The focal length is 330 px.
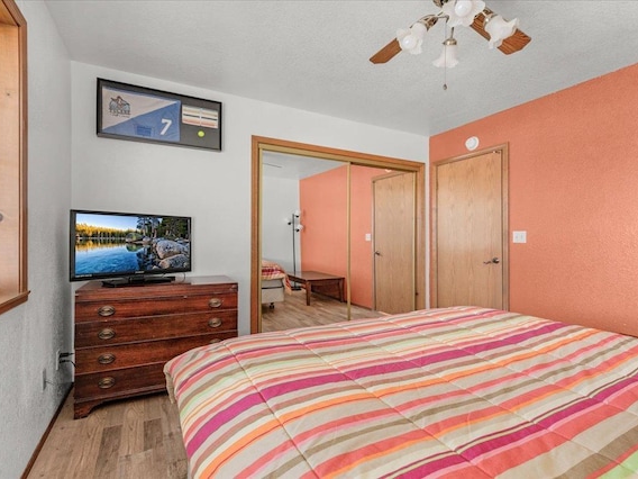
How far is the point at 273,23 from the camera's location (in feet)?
6.81

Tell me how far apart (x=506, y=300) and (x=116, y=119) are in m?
3.86

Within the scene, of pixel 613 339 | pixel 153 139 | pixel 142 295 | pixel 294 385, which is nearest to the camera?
pixel 294 385

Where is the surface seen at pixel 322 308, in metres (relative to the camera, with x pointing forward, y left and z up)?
(4.18, -0.06, -0.86)

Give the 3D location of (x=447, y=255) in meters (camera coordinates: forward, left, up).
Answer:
(3.97, -1.55, -0.20)

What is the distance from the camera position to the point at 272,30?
215 centimetres

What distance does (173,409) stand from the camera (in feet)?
7.29

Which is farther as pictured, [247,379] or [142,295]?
[142,295]

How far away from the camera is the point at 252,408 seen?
905mm

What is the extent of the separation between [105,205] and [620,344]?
3330mm

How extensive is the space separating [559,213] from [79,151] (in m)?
4.00

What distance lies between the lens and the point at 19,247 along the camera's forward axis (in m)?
1.57

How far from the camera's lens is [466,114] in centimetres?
346

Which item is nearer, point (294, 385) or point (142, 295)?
point (294, 385)

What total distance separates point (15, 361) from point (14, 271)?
394 millimetres

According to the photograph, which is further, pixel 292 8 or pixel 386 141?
pixel 386 141

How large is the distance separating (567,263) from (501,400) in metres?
2.53

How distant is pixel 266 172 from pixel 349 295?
1811 millimetres

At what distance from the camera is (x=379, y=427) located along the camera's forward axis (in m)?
0.80

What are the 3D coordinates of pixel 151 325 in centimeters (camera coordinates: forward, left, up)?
(232, 113, -58)

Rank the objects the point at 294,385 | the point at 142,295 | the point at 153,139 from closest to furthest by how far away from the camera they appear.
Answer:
the point at 294,385 < the point at 142,295 < the point at 153,139

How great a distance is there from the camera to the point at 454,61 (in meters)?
1.79

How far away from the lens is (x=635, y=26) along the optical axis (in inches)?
78.1
